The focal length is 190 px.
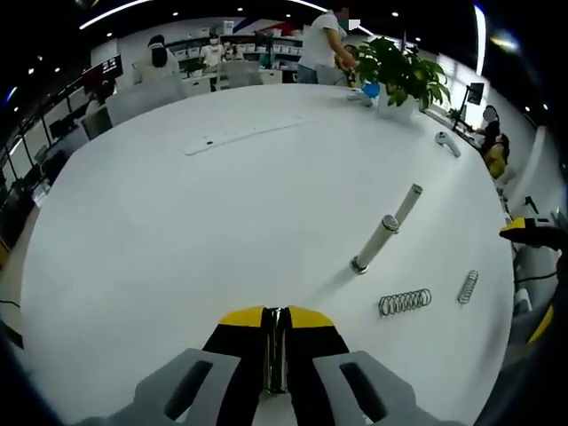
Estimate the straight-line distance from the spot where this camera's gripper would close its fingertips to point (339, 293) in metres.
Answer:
0.046

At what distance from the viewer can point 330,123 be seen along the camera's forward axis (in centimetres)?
38.6

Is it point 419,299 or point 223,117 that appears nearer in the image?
point 419,299

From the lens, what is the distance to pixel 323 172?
0.239 meters

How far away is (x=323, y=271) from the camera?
0.477ft

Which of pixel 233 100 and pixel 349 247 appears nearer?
pixel 349 247

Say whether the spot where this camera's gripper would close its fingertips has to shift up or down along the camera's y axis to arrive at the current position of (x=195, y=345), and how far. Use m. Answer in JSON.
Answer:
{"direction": "down", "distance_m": 0.028}

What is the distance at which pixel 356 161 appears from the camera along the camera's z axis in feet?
0.879

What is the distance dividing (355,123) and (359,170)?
0.845ft

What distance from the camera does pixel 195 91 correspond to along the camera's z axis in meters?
1.974

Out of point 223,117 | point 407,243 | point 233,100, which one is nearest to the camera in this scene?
point 407,243

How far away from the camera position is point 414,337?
0.102m

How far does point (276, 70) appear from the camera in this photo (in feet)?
7.690

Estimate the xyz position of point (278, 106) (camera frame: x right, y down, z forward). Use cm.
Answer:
(-0.4, -33.3, 47.1)

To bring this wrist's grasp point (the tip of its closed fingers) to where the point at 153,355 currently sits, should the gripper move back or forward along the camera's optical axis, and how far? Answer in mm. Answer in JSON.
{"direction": "back", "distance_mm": 29}

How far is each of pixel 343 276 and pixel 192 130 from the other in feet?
1.273

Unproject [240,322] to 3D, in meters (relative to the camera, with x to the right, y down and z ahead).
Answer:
(-0.019, 0.050, 0.082)

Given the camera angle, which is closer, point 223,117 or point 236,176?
point 236,176

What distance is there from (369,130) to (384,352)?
0.460m

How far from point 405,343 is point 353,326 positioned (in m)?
0.052

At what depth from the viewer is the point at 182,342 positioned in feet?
0.326

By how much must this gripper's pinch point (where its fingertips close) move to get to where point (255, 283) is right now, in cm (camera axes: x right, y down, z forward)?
(-2.2, -1.1, 2.1)

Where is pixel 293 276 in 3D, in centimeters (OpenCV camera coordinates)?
(1.1, 4.3, 14.2)

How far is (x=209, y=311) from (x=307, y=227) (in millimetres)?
112

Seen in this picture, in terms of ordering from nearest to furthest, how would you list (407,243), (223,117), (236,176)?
(407,243)
(236,176)
(223,117)

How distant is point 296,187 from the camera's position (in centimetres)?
21.4

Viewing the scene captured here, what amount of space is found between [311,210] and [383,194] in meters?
0.111
